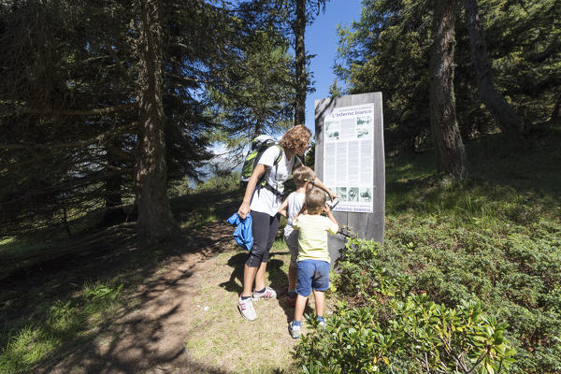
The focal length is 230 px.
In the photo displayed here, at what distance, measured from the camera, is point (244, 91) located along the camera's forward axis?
5.96m

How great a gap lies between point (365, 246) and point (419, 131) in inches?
490

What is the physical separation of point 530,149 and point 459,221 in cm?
775

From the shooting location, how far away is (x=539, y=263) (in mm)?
2680

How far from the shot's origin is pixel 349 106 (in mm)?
3312

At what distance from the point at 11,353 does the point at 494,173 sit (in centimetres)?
1105

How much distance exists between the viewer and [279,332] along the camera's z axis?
248cm

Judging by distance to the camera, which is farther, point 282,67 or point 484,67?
point 484,67

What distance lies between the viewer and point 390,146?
14.8 metres

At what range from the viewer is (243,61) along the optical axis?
205 inches

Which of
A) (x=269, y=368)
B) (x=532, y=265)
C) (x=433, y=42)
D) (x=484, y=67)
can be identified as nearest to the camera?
(x=269, y=368)

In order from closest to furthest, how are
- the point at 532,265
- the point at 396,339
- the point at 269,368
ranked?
the point at 396,339
the point at 269,368
the point at 532,265

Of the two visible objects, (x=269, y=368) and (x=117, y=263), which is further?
(x=117, y=263)

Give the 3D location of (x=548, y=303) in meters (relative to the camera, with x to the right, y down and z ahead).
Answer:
(2.66, 1.15, 2.26)

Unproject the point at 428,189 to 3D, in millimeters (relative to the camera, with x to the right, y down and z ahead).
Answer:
(3767, 59, 5785)

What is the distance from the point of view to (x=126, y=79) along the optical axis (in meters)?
4.77

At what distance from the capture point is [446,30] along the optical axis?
5246 millimetres

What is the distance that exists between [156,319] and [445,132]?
22.5ft

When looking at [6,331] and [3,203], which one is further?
[3,203]

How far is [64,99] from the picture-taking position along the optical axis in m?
3.77

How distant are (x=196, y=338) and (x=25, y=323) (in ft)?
8.03

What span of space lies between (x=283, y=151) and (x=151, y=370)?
2.56 m

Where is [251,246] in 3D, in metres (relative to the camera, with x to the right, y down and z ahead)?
(-0.33, 0.69, 2.65)
